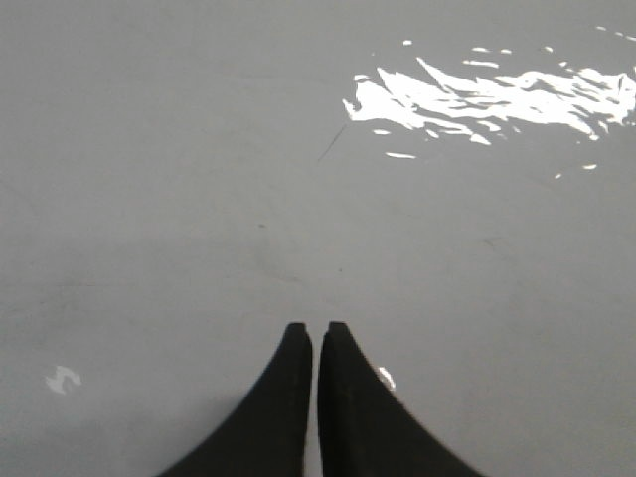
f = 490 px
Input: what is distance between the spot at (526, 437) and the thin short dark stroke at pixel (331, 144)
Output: ~11.4 cm
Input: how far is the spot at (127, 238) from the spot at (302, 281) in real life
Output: ~6.0 cm
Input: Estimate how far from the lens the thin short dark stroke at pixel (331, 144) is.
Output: ~17.3 cm
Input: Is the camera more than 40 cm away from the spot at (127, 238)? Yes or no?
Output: no
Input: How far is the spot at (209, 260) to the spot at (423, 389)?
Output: ~8.1 cm
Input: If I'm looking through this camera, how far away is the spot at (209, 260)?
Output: ~16.4 cm
